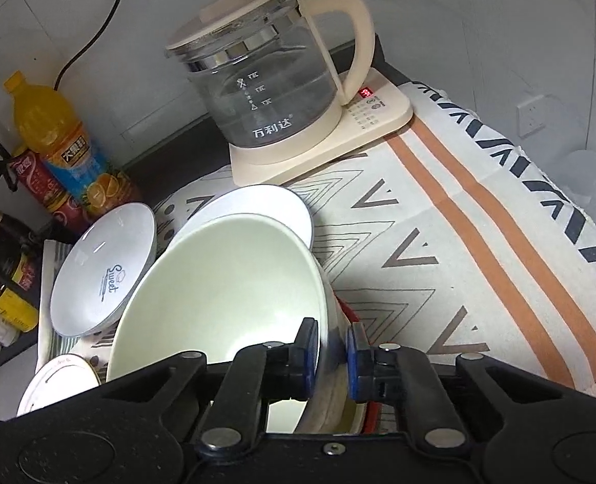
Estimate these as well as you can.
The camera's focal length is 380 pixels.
<question>Need to know the nearer one: the spot at pixel (x=169, y=348) or the spot at pixel (x=90, y=378). Tell me briefly.</question>
<answer>The spot at pixel (x=169, y=348) is closest.</answer>
<question>For this image, determine the depth of the spot at pixel (x=285, y=168). Tell me briefly.</question>
<answer>It's about 40.6 centimetres away.</answer>
<question>closer one? the spot at pixel (x=425, y=105) / the spot at pixel (x=261, y=287)
Tell me briefly.</question>
<answer>The spot at pixel (x=261, y=287) sits closer.</answer>
<question>Judging from the image, how far is the spot at pixel (x=90, y=378) from the spot at pixel (x=285, y=168)? Tell me briefly.</question>
<answer>Straight line: 31.1 centimetres.</answer>
<question>Determine whether the spot at pixel (x=260, y=26) is positioned at a distance of less than 59 centimetres from the camera.</question>
<answer>Yes</answer>
<question>Depth to the spot at pixel (x=390, y=297), please. Tell me briefly.</question>
<answer>Roughly 28.8 centimetres from the viewpoint.</answer>
